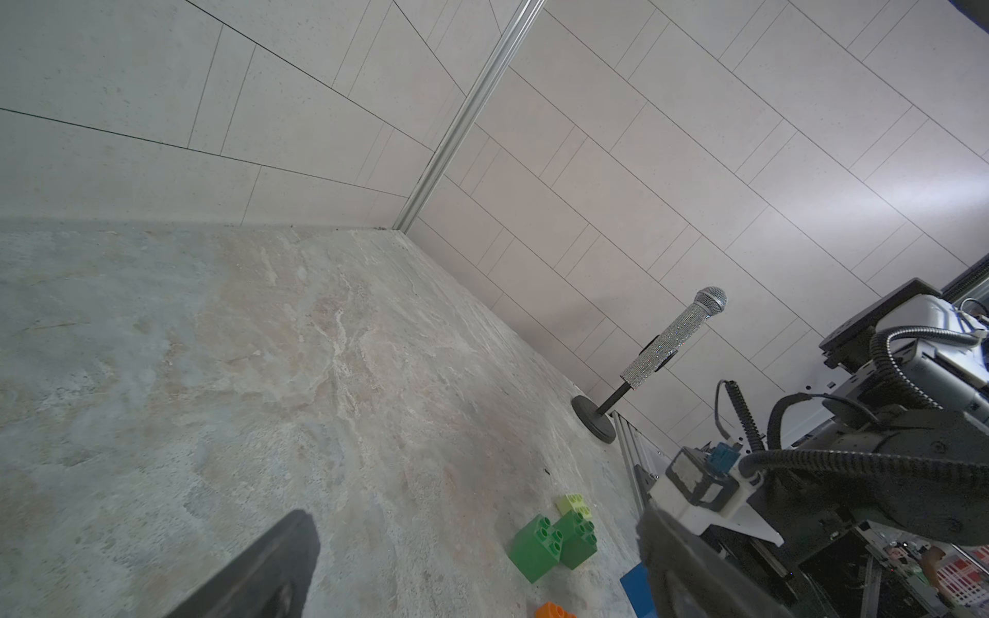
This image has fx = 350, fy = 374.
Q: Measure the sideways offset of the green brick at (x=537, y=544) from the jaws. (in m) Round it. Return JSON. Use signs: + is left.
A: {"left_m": -0.05}
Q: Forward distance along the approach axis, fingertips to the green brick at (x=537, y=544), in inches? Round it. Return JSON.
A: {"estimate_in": 5}
